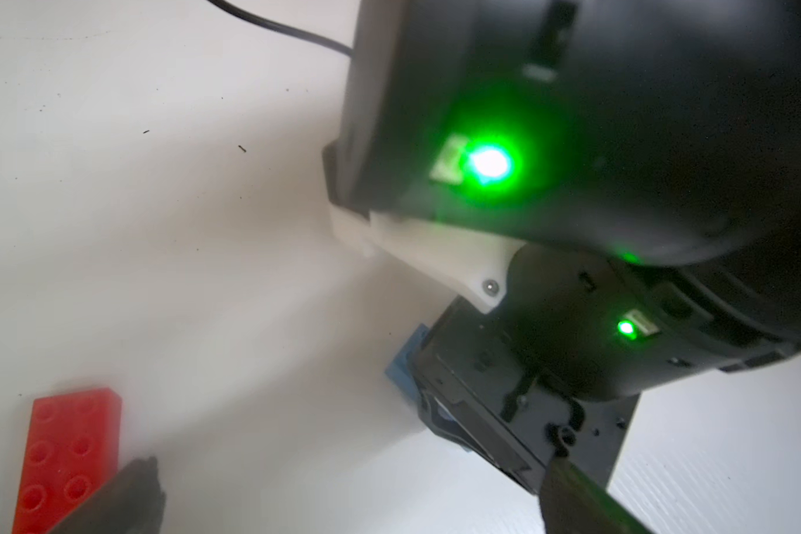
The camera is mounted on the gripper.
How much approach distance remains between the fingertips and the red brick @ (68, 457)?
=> ~0.054 m
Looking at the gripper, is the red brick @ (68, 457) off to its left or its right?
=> left
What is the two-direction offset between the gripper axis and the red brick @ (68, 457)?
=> left: 0.124 m; down: 0.062 m
